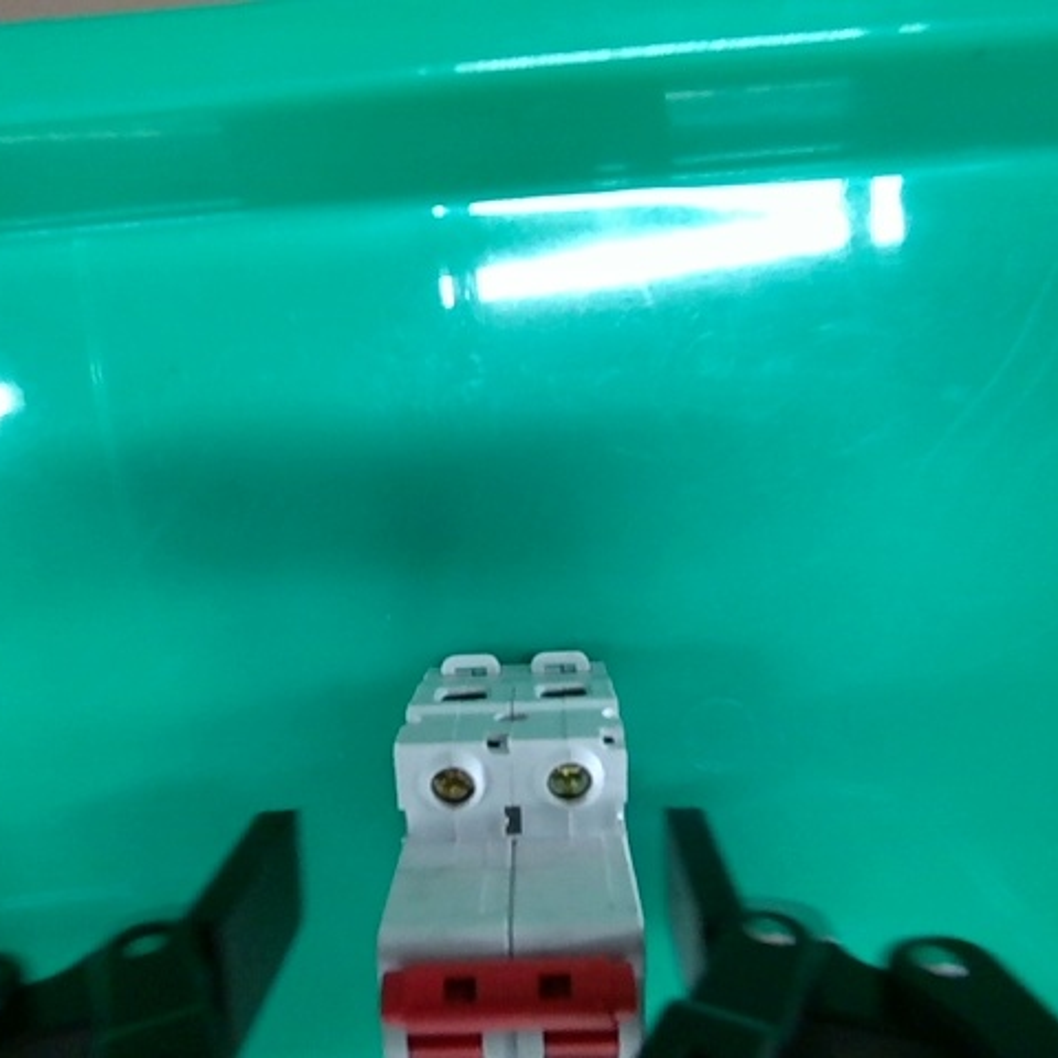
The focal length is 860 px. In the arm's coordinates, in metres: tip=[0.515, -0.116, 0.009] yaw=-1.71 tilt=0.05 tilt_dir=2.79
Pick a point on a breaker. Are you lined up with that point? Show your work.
Breaker: at (510, 882)
Where the gripper would land: (483, 815)
Gap right in the image ≈ 0.008 m
Gap up in the image ≈ 0.017 m (measured in the arm's xy plane; from this camera angle, the point appears below the landing spot)
Image right, in the arm's axes = (cos(yaw), sin(yaw)) = (cos(-1.71), sin(-1.71)) = (-0.139, -0.990)
Image up, in the arm's axes = (-sin(yaw), cos(yaw)) = (0.990, -0.139)
Move = gap right × image right + gap up × image up = 0.008 × (-0.139, -0.990) + 0.017 × (0.990, -0.139) = (0.016, -0.010) m
Target = tip + move = (0.515, -0.116) + (0.016, -0.010) = (0.531, -0.126) m
Distance to move = √(0.016² + (-0.010)²) = 0.019 m
Lined up (within 0.02 m)? 0.019 < 0.02, so yes
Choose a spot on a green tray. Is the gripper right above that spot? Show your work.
Green tray: at (752, 441)
Where the gripper would land: (483, 815)
Gap right in the image ≈ 0.053 m
Gap up in the image ≈ 0.075 m
Image right, in the arm's axes = (cos(yaw), sin(yaw)) = (cos(-1.71), sin(-1.71)) = (-0.139, -0.990)
Image up, in the arm's axes = (-sin(yaw), cos(yaw)) = (0.990, -0.139)
Move = gap right × image right + gap up × image up = 0.053 × (-0.139, -0.990) + 0.075 × (0.990, -0.139) = (0.067, -0.063) m
Target = tip + move = (0.515, -0.116) + (0.067, -0.063) = (0.582, -0.179) m
Distance to move = √(0.067² + (-0.063)²) = 0.092 m
Lined up (within 0.02 m)? 0.092 ≥ 0.02, so no
